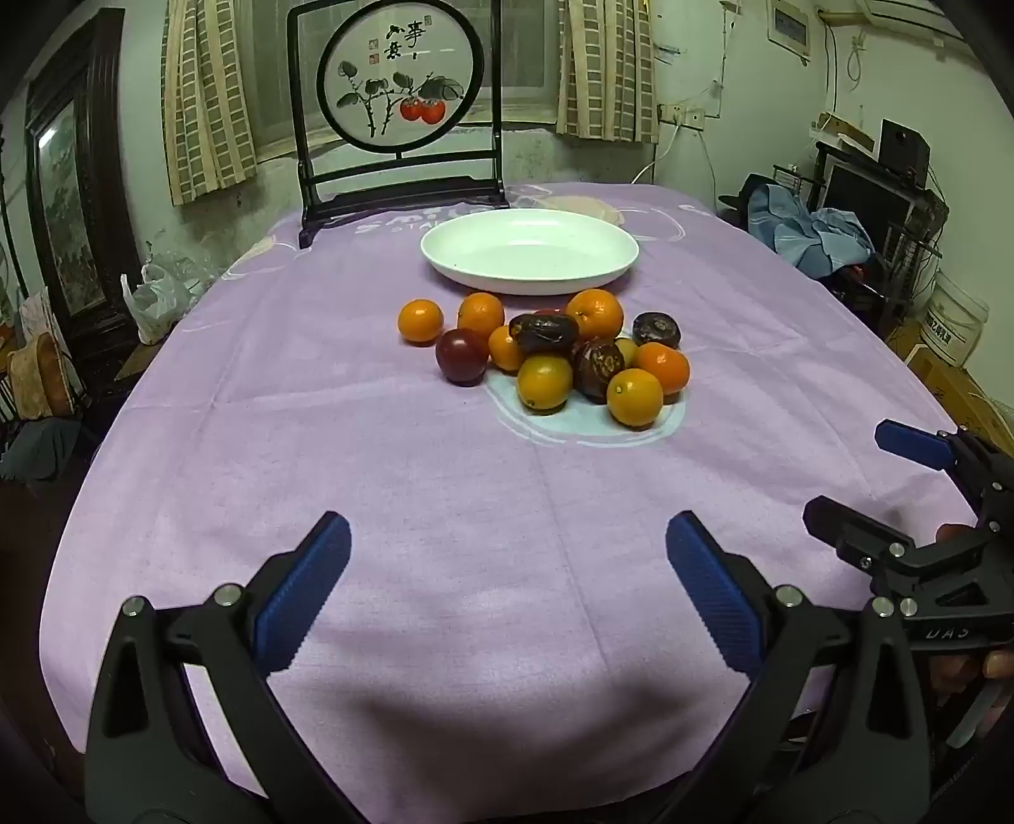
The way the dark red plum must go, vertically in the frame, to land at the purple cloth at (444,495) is down.
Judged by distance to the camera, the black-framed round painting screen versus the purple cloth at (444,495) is farther.
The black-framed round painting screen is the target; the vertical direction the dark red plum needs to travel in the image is up.
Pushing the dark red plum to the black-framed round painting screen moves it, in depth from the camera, farther
